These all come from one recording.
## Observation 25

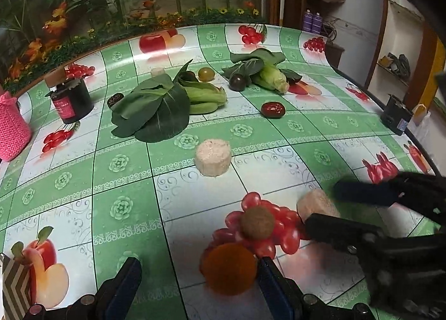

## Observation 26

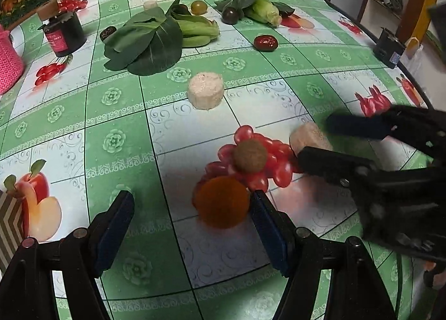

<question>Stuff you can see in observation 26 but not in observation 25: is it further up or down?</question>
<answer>down</answer>
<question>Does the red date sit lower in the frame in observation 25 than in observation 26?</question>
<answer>yes</answer>
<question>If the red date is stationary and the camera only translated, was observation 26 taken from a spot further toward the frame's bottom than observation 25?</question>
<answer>yes</answer>
